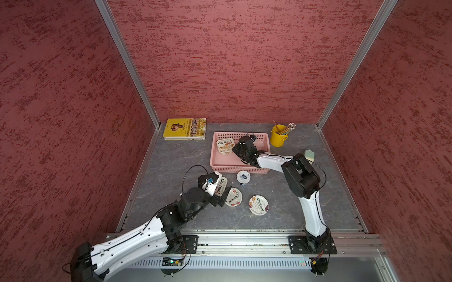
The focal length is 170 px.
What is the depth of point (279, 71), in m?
0.955
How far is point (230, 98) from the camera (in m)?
1.100
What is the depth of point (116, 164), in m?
0.834
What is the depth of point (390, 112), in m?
0.726
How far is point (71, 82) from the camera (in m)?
0.593
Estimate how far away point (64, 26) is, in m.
0.569
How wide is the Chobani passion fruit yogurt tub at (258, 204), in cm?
9.3
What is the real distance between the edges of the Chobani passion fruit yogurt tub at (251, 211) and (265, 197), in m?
0.099
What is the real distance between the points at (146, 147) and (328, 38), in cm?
121.3
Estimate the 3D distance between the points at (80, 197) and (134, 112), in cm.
50.5
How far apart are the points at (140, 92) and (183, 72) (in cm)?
30.4
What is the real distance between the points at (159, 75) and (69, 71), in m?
0.435
